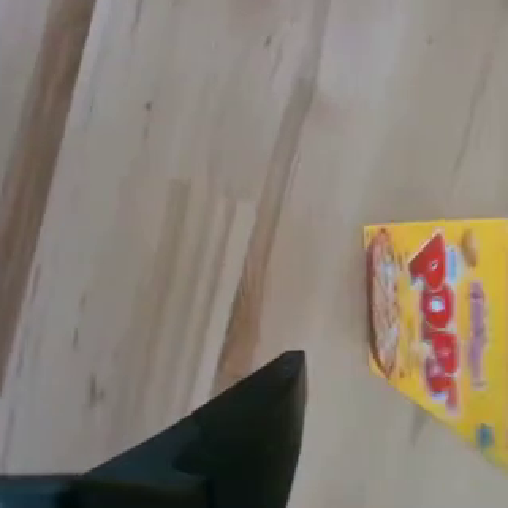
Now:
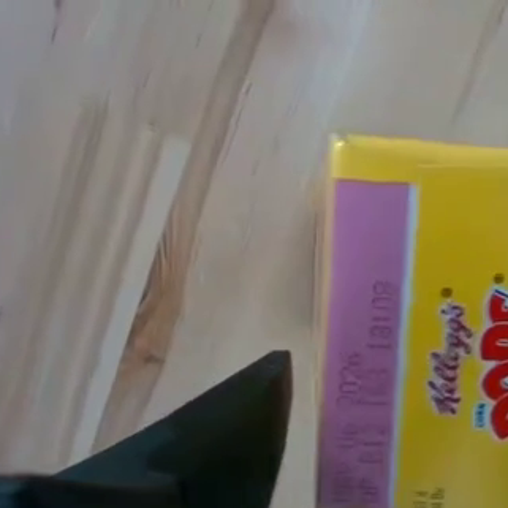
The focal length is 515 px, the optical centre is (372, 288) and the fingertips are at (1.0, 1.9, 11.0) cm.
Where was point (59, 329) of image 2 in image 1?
[163, 361]
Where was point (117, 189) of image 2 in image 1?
[203, 246]
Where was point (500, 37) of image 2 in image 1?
[486, 102]
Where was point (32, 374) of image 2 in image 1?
[144, 398]
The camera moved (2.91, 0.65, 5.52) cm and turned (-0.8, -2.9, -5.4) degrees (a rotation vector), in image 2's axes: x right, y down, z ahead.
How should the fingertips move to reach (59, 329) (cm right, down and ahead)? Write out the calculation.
Same point in image 1: (163, 361)
Lens distortion: small
With the camera's turn undone = (163, 361) rotated by (0.8, 2.9, 5.4) degrees = (188, 334)
Disparity in x = 188 - 59 = 129 px
Pixels from centre = 188 - 372 = -184 px
Depth = (focal length × move right - pixels from centre × move ahead) / disparity = (515 × 2.91 - (-184) × 5.52) / 129 = (1498.65 - (-1015.68)) / 129 = 2514.33 / 129 = 19.5 cm
Right of the camera ≈ -12.0 cm
Down from the camera ≈ 1.6 cm
Offset = (right, down, depth) - fingertips = (-12.0, 1.6, 19.5) - (1.0, 1.9, 11.0) = (-13.0, -0.3, 8.5) cm
Between the fingers? no
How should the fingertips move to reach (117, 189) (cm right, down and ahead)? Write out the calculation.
Same point in image 1: (203, 246)
Lens distortion: small
With the camera's turn undone = (203, 246) rotated by (0.8, 2.9, 5.4) degrees = (236, 225)
Disparity in x = 236 - 117 = 119 px
Pixels from centre = 236 - 372 = -136 px
Depth = (focal length × move right - pixels from centre × move ahead) / disparity = (515 × 2.91 - (-136) × 5.52) / 119 = (1498.65 - (-750.72)) / 119 = 2249.37 / 119 = 18.9 cm
Right of the camera = (x - centre x) × depth / focal length = (117 - 372) × 18.9 / 515 = -9.4 cm
Down from the camera = (y - centre y) × depth / focal length = (189 - 288) × 18.9 / 515 = -3.6 cm
Offset = (right, down, depth) - fingertips = (-9.4, -3.6, 18.9) - (1.0, 1.9, 11.0) = (-10.4, -5.5, 7.9) cm
Between the fingers? no
